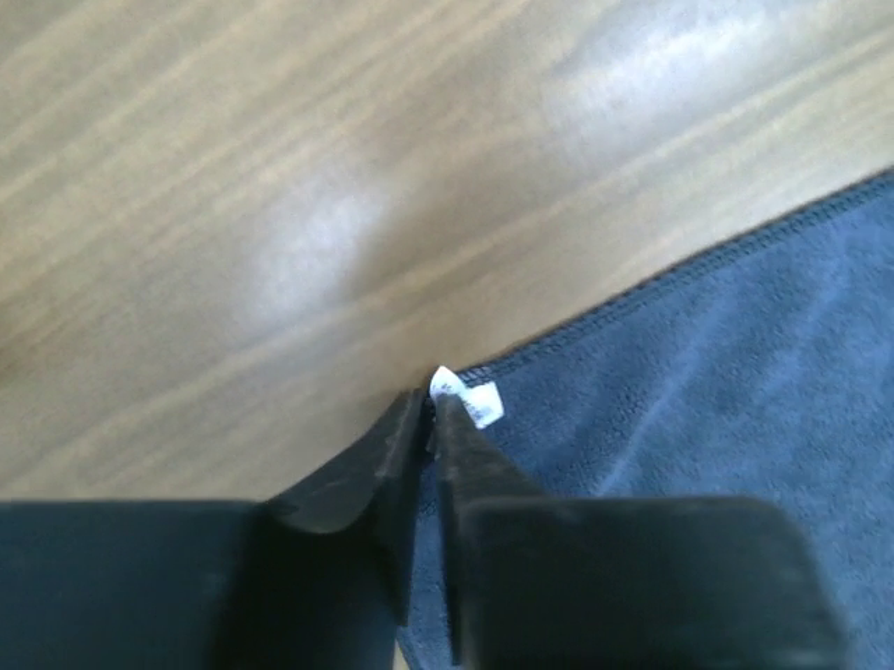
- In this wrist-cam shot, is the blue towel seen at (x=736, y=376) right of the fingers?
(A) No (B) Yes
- (B)
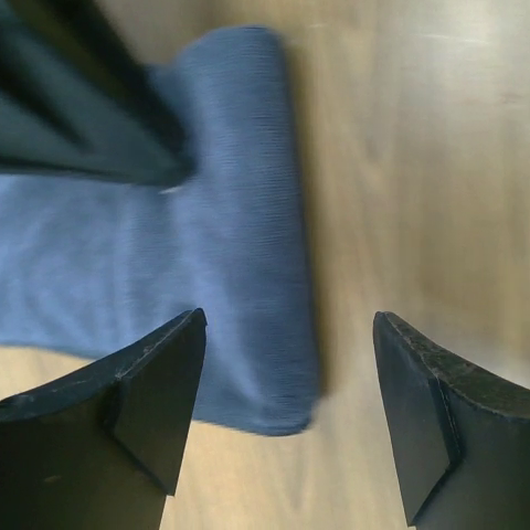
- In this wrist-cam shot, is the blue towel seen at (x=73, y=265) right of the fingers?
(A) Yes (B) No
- (B)
